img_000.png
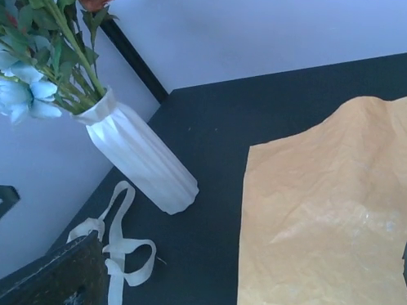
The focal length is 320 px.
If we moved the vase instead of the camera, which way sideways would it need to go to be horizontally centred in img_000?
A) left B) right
B) right
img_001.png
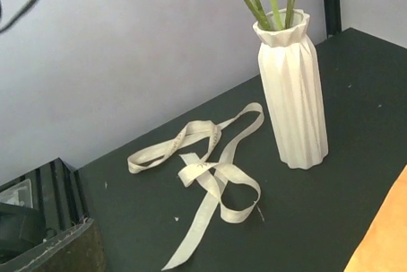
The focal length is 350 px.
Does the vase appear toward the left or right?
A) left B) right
B) right
